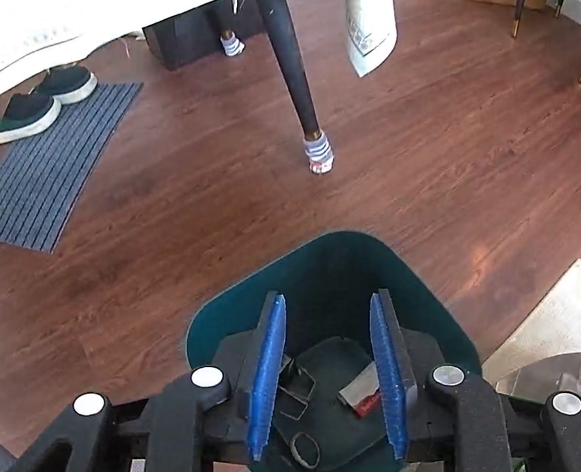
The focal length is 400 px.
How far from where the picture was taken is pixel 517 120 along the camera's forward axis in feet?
2.797

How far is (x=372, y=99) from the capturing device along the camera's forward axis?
921mm

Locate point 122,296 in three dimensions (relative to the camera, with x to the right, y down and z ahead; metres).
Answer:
(-0.314, 0.118, 0.691)

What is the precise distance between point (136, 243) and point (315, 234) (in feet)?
1.159

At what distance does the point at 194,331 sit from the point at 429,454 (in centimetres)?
31.5

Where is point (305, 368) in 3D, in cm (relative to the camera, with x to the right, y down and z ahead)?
(2.0, 20.5, 59.0)

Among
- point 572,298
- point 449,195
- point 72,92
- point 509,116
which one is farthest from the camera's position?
point 72,92

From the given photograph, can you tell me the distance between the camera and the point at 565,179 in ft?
2.436

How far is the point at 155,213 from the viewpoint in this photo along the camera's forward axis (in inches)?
31.00

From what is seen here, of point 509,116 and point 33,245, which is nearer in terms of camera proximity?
point 33,245

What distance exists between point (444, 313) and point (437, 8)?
4.233ft

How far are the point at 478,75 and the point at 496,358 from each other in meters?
0.784

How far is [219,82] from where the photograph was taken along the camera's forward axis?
3.298 ft

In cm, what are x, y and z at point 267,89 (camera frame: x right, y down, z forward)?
(-6.4, -37.2, 97.0)

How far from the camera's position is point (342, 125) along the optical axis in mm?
879

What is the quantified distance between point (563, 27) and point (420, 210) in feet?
3.806

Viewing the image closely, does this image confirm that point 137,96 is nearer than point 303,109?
No

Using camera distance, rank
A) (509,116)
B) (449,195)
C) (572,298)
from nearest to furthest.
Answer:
(572,298)
(449,195)
(509,116)

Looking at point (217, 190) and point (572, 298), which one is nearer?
point (572, 298)

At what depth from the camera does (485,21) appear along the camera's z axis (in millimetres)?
1129

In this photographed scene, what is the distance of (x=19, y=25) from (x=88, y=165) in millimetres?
630

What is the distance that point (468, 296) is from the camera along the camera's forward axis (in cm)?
63.4

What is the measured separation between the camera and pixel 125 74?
3.562 feet
